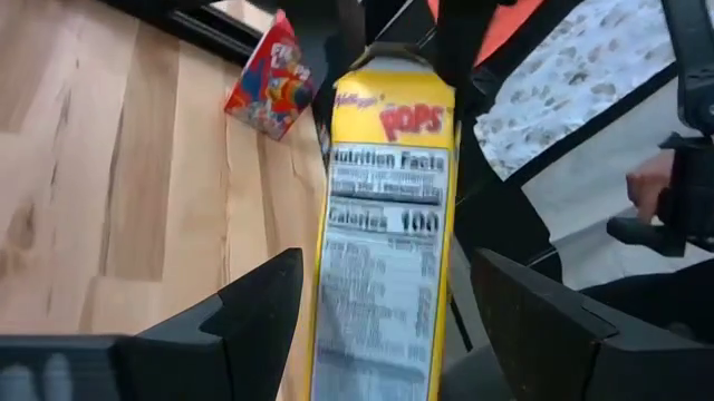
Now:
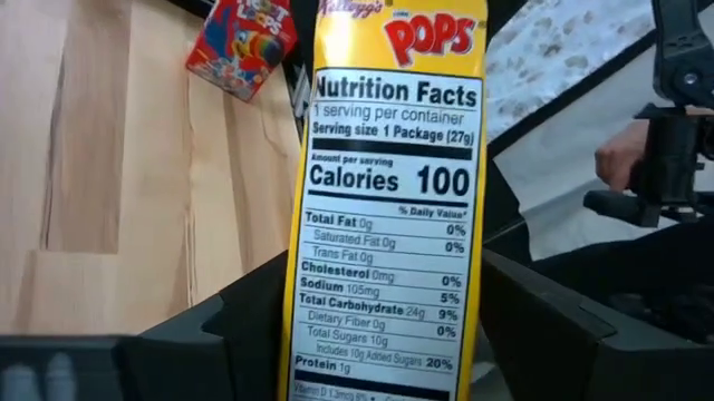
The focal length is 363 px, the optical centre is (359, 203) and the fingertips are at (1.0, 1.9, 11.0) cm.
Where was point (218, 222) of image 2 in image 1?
[250, 252]
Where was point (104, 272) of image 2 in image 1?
[151, 297]
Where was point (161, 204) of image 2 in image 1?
[201, 239]
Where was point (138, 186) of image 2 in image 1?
[182, 222]
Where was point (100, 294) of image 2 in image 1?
[147, 317]
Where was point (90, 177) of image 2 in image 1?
[141, 212]
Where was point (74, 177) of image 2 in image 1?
[128, 212]
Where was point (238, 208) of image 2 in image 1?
[268, 239]
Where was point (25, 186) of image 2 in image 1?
[89, 221]
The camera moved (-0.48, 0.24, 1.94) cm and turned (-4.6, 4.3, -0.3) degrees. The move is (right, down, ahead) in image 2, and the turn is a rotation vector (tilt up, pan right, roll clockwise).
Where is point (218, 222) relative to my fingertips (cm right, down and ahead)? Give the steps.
In image 1: (250, 252)
Lens distortion: small
With the camera's turn undone = (250, 252) rotated by (4.6, -4.3, 0.3) degrees = (220, 223)
Disparity in x = 220 − 218 = 2 px, too small to triangulate
Depth by eye ≈ 30.2 cm
Right of the camera = (x − centre x) × depth ÷ focal length = (218 − 359) × 30.2 ÷ 363 = -11.7 cm
Down from the camera = (y − centre y) × depth ÷ focal length = (222 − 203) × 30.2 ÷ 363 = 1.6 cm
From the fingertips = (right, down, depth) − fingertips = (-11.7, 1.6, 30.2) − (1.0, 1.9, 11.0) = (-12.7, -0.3, 19.2) cm
Between the fingers? no
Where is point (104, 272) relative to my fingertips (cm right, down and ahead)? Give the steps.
In image 1: (151, 297)
Lens distortion: small, but the parallax is too slight for a reliable depth
Depth by eye ≈ 22.5 cm
Right of the camera ≈ -16.0 cm
Down from the camera ≈ 4.3 cm
From the fingertips = (right, down, depth) − fingertips = (-16.0, 4.3, 22.5) − (1.0, 1.9, 11.0) = (-17.0, 2.4, 11.5) cm
Between the fingers? no
